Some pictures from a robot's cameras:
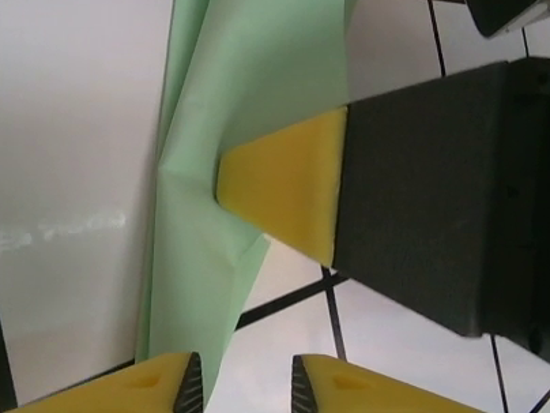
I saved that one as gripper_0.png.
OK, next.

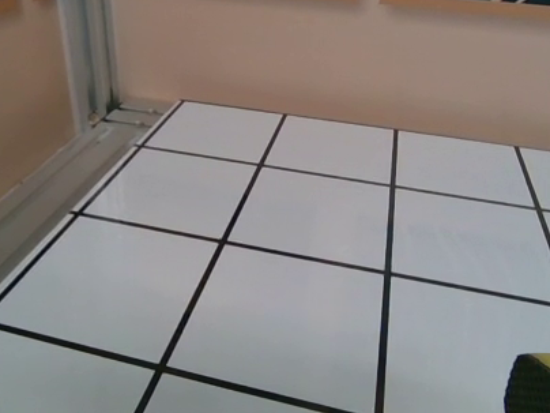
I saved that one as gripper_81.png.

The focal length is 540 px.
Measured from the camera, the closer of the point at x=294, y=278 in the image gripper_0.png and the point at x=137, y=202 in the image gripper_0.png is the point at x=137, y=202 in the image gripper_0.png.
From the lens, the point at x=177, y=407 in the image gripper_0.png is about 72 millimetres away.
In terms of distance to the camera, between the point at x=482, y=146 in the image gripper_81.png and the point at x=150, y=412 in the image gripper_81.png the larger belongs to the point at x=482, y=146 in the image gripper_81.png.
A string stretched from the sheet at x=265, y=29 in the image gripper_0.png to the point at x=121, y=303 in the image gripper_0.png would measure 90 millimetres.
